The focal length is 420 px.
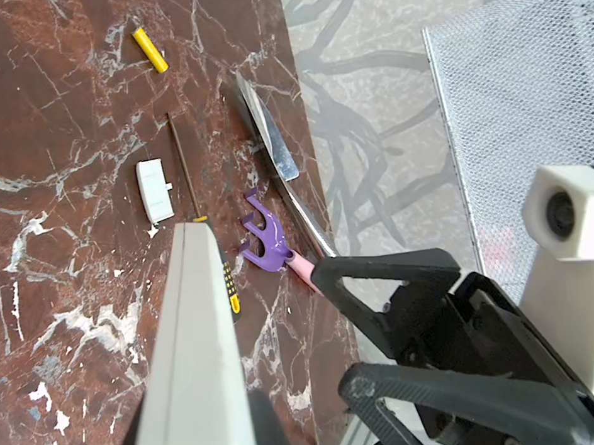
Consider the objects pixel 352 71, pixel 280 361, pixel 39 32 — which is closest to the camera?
pixel 39 32

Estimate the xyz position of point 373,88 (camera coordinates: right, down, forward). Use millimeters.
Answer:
(117, -207, 707)

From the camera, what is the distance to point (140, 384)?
309mm

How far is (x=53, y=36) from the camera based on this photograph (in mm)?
268

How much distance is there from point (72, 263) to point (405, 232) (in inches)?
22.12

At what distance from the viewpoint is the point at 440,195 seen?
70.3 cm

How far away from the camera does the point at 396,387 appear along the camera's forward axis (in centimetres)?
18.4

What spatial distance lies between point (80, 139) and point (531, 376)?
0.939 ft

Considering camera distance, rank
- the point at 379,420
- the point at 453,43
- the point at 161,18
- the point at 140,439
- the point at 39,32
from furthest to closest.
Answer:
1. the point at 453,43
2. the point at 161,18
3. the point at 39,32
4. the point at 379,420
5. the point at 140,439

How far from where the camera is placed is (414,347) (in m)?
0.270

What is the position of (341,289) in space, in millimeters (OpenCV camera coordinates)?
(22, 33, 253)

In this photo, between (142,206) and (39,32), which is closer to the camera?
(39,32)

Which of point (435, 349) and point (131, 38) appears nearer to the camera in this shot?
point (435, 349)

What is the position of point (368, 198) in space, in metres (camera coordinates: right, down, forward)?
(0.110, -0.041, 0.742)

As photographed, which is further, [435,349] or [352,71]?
[352,71]

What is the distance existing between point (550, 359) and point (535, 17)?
1.552ft

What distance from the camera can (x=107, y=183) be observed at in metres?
0.302

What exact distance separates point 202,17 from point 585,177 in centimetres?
39.4

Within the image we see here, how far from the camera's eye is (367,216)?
0.747m

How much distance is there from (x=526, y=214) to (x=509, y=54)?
0.449 meters

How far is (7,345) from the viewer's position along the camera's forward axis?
0.725 ft

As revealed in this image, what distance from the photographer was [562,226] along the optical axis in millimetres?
202

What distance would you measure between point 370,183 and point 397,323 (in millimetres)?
487
